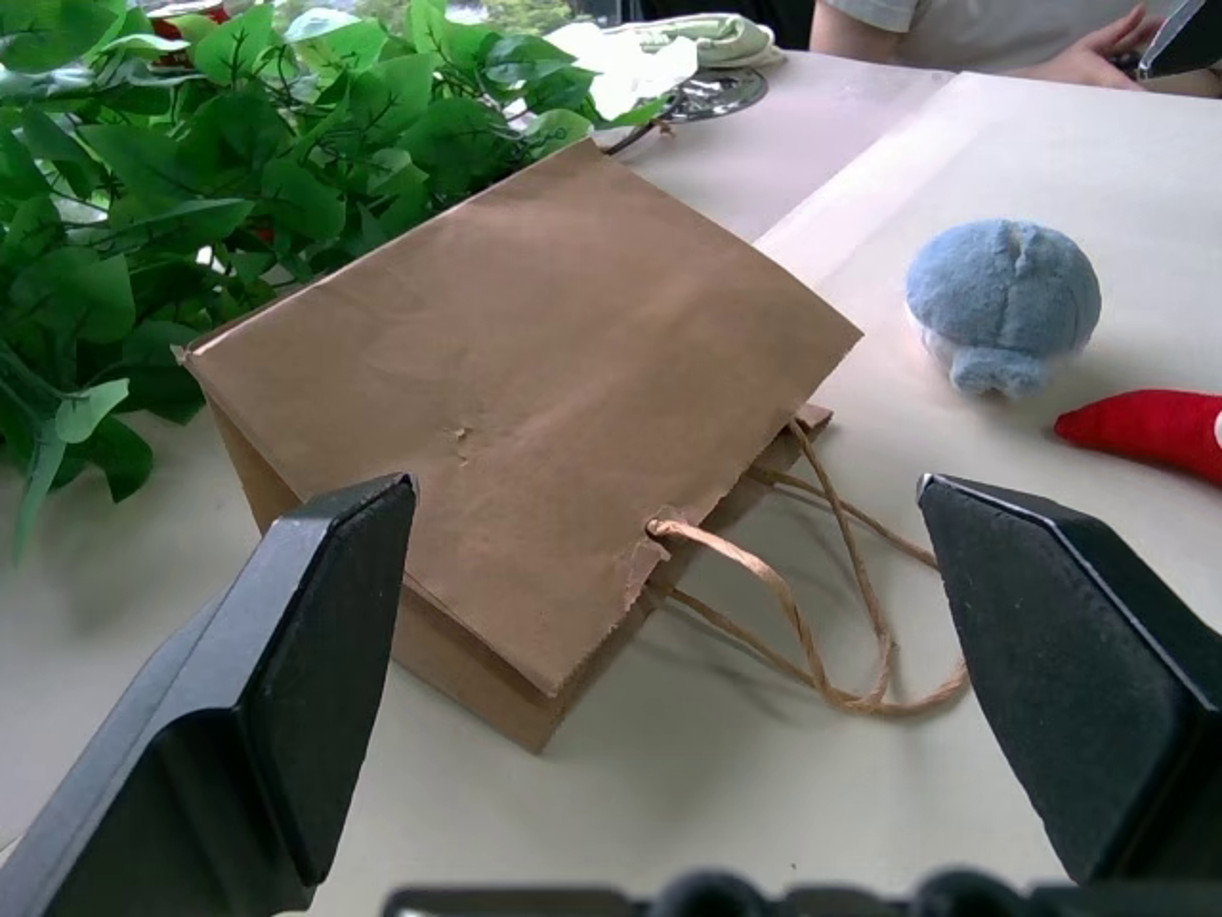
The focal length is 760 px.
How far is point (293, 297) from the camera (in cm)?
24.2
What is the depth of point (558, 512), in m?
0.231
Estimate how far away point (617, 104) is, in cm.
58.0
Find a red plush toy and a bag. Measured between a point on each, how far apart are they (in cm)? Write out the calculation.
Red plush toy: pixel (1159, 428), depth ~ 28.4 cm
Bag: pixel (566, 352), depth ~ 26.5 cm
Offset across the image ~ 22.7 cm
Depth offset = 28.4 - 26.5 = 1.9 cm
Total distance = sqrt(offset across the image**2 + depth offset**2) = sqrt(22.7**2 + 1.9**2) = 22.8 cm
